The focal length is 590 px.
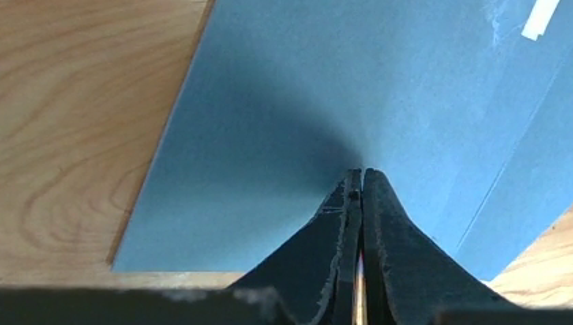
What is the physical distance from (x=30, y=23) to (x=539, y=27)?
0.12m

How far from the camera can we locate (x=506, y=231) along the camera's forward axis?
0.20 meters

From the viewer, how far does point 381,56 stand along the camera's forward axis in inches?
5.30

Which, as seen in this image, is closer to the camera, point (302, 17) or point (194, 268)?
point (302, 17)

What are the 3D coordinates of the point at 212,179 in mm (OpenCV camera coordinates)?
(-16, 3, 132)

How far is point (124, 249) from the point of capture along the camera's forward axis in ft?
0.43

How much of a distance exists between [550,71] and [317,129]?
0.08 m

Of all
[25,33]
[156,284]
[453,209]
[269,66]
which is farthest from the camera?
[453,209]

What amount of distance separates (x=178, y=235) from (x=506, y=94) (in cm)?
9.7

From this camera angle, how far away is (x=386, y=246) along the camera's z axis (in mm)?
95

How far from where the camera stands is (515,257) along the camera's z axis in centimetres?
20.9

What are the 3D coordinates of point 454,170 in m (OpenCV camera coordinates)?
(0.049, 0.002, 0.169)

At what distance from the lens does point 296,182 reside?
144 millimetres

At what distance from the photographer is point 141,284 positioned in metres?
0.14

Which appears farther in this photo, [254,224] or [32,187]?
[254,224]

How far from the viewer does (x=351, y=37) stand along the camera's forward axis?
0.13m

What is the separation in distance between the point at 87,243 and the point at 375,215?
2.36 inches

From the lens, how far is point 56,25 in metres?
0.10

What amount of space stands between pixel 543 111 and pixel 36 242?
140mm

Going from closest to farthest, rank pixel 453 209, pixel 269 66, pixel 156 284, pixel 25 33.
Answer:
pixel 25 33
pixel 269 66
pixel 156 284
pixel 453 209

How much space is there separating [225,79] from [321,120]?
0.03m

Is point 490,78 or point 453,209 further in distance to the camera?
point 453,209

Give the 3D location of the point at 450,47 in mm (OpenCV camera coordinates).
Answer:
(41, -29, 142)
